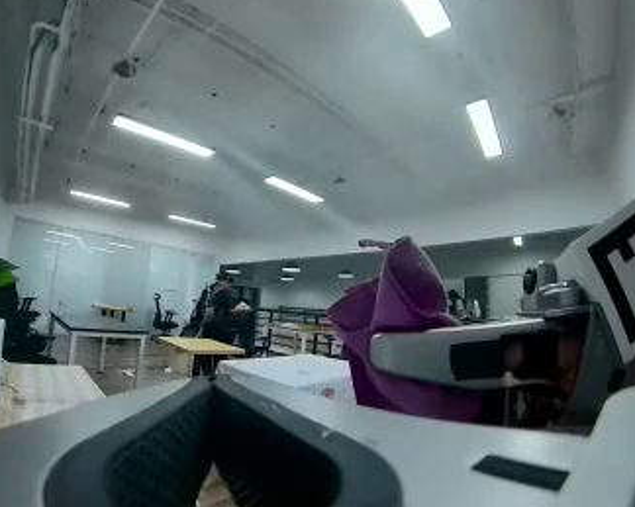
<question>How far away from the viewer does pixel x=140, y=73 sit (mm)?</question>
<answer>The depth is 2655mm.</answer>
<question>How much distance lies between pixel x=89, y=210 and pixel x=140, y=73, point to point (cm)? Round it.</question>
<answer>approx 365cm</answer>
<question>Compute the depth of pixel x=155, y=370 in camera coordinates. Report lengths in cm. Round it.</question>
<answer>Its depth is about 356cm.</answer>
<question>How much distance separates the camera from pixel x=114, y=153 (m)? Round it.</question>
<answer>Roughly 4.39m from the viewpoint.</answer>
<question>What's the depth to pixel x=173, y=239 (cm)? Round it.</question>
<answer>The camera is 594cm from pixel x=173, y=239.</answer>
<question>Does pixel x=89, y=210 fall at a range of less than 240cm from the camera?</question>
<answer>No.</answer>
